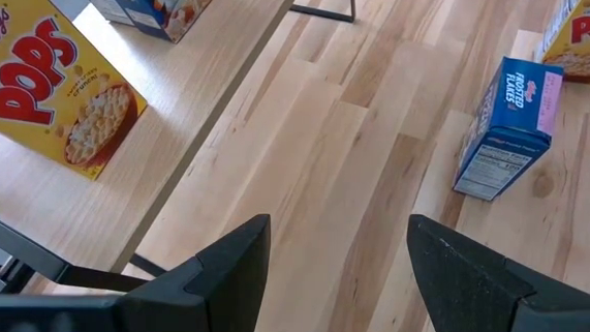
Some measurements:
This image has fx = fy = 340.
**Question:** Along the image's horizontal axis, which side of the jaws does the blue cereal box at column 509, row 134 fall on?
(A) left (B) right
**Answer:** B

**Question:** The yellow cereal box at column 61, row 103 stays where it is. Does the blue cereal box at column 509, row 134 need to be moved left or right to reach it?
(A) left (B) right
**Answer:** A

